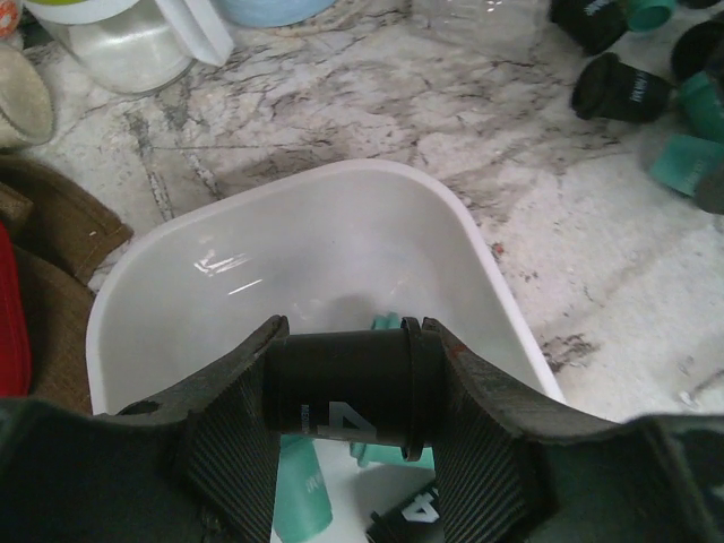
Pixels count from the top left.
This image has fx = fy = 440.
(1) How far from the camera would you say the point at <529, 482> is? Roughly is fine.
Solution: 5 centimetres
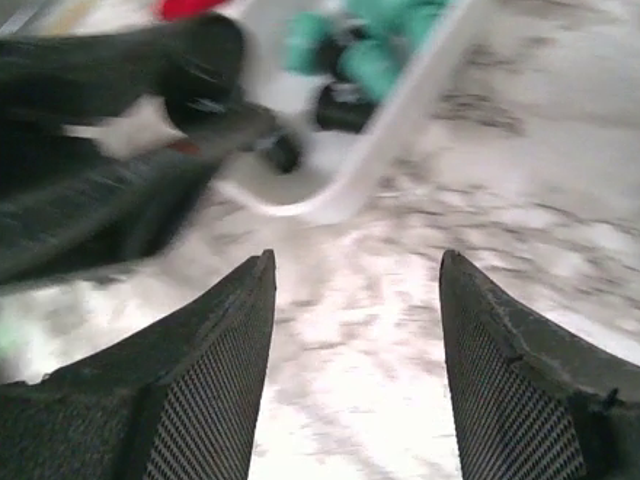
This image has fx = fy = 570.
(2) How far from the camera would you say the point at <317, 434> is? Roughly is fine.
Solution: 37 centimetres
